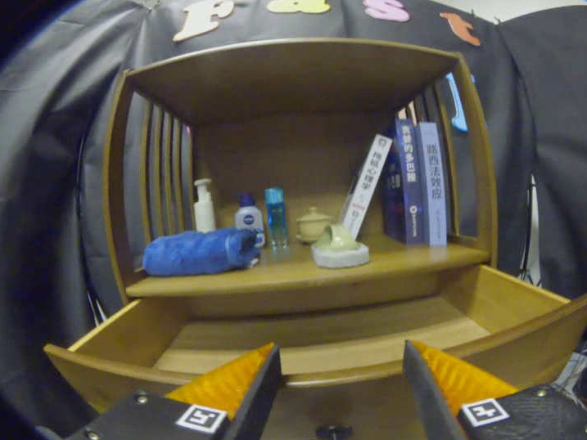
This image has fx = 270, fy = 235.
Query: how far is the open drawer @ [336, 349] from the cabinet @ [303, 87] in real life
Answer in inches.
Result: 21.3
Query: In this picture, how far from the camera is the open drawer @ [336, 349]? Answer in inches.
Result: 12.5
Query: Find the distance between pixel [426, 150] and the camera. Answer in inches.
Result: 16.1
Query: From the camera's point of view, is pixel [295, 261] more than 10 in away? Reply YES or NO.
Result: YES
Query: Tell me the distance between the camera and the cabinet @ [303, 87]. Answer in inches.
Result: 19.2
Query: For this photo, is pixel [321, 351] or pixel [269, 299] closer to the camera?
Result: pixel [321, 351]
